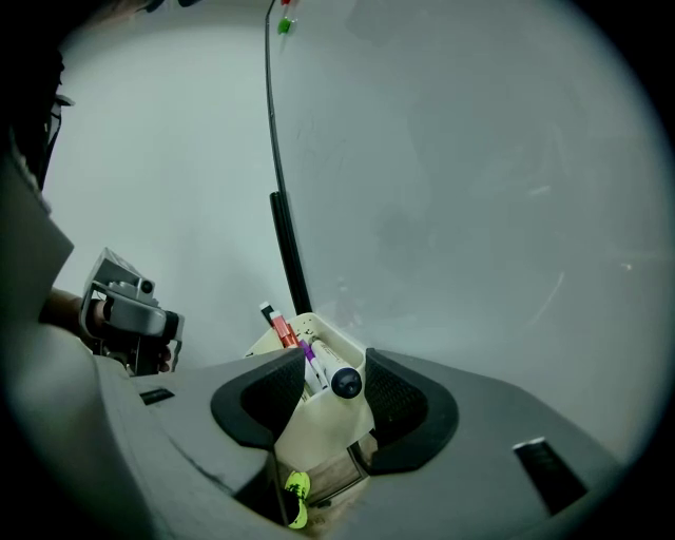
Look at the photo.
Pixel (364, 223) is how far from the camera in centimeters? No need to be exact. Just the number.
9
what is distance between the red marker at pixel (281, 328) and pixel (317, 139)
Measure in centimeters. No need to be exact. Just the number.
18
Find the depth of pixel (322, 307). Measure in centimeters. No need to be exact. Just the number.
18
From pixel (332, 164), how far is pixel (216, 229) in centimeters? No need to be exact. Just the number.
57
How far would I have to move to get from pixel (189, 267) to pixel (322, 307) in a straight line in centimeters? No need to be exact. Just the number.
55
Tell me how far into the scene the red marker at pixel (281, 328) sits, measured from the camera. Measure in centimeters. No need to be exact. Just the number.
16
